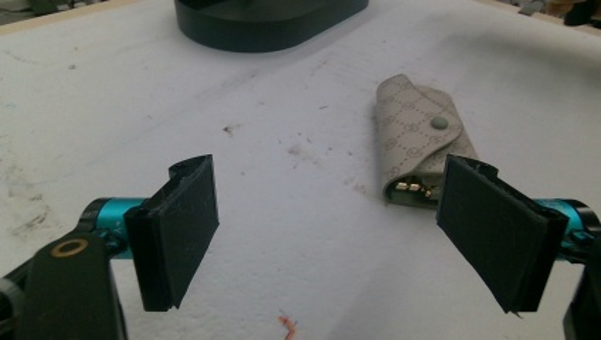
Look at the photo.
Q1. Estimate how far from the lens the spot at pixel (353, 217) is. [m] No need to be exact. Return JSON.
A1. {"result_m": 0.18}

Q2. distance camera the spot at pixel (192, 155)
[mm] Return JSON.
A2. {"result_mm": 201}

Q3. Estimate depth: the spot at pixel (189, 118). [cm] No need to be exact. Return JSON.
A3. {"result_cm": 23}

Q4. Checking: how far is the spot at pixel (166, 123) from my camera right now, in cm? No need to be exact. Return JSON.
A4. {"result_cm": 22}

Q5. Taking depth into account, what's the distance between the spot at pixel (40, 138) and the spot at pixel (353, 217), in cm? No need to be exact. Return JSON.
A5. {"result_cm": 21}

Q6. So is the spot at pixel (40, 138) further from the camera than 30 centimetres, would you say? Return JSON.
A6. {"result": false}

